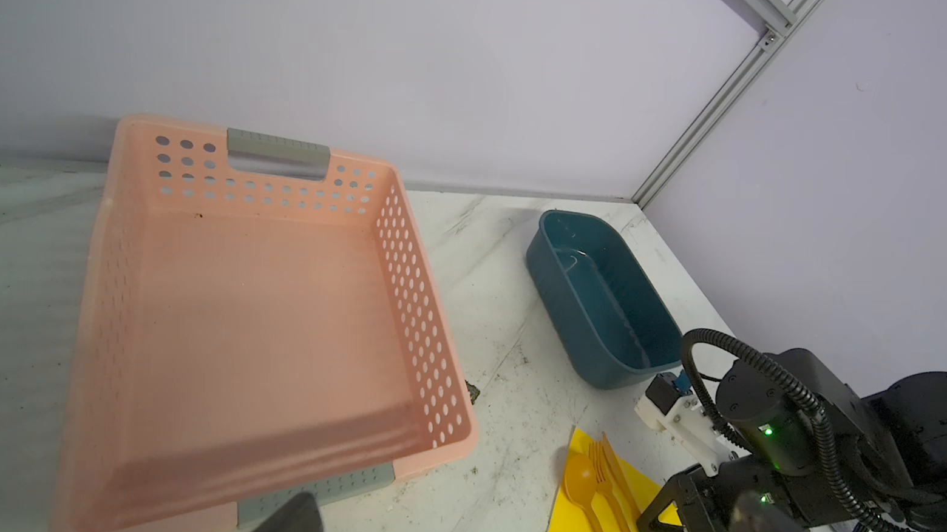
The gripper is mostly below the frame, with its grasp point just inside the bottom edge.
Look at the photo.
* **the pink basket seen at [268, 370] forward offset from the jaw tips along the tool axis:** 20.6 cm
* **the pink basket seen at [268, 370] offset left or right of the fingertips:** Left by 20.7 cm
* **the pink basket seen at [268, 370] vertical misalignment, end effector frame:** Down by 11.7 cm
